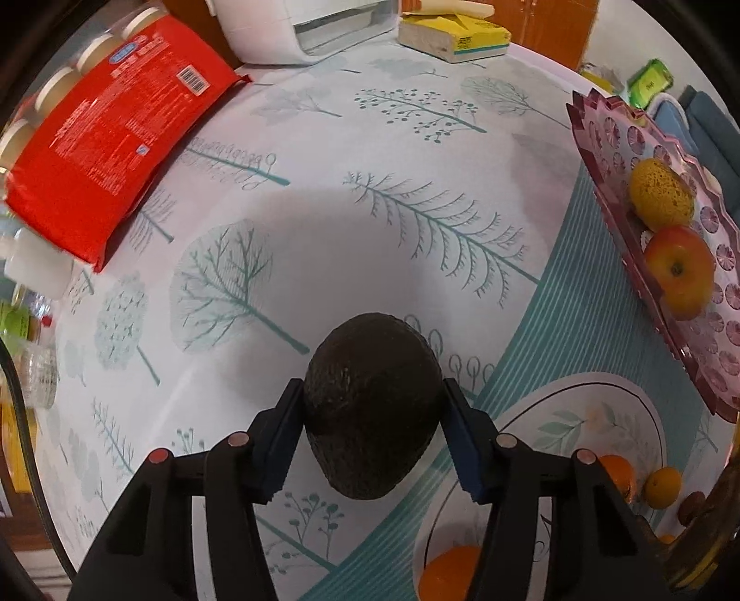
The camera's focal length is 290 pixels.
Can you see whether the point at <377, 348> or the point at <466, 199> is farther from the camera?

point at <466, 199>

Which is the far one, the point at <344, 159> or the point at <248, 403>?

point at <344, 159>

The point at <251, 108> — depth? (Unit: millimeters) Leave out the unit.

235

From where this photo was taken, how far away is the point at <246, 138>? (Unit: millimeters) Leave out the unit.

215

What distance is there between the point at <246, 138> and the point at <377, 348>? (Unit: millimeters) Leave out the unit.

245

